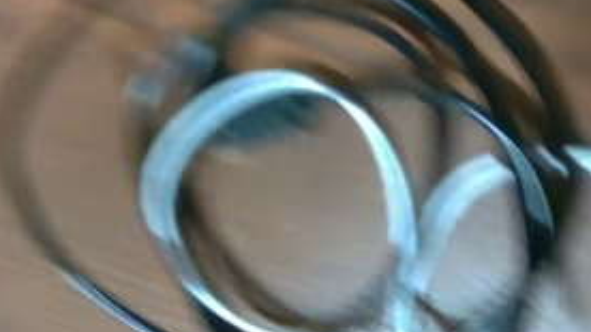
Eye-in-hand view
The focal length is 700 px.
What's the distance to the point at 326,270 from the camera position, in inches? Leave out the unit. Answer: 8.8
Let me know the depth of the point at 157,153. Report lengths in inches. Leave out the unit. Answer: 10.2
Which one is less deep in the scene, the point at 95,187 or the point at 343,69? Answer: point at 343,69
